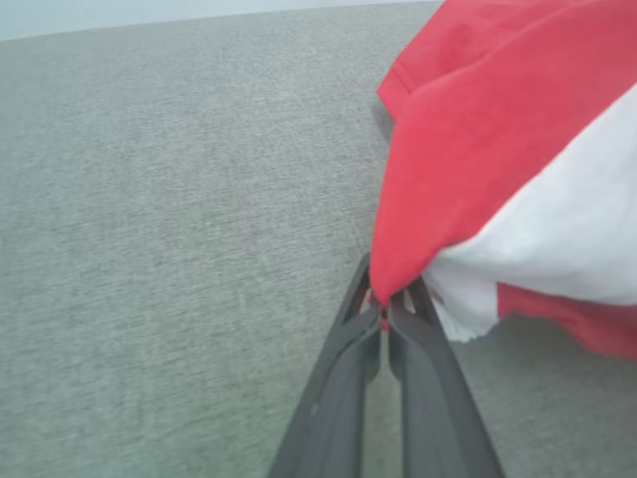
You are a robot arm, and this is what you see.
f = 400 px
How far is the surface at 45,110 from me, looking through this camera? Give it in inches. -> approx. 9.0 inches
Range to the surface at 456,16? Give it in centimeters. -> approx. 20.1 centimeters
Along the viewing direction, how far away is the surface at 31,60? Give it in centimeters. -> approx. 28.0 centimeters
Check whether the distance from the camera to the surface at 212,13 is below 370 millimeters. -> no
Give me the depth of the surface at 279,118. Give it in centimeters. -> approx. 20.8 centimeters
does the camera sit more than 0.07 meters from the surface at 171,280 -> yes
